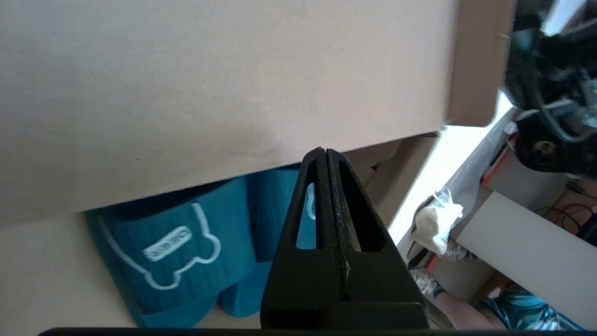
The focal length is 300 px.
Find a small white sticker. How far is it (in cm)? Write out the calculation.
Location: (173, 241)
Opposite edges: (147, 257), (189, 229)
Size in pixels = √((189 − 147)² + (257 − 229)²) = 50 px
Real size ≈ 2.9 cm
Depth = focal length × real size ÷ size in pixels = 300 × 2.9 ÷ 50 = 17.4 cm
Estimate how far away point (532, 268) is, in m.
1.08
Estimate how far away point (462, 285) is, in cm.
133.9
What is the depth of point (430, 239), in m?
0.92
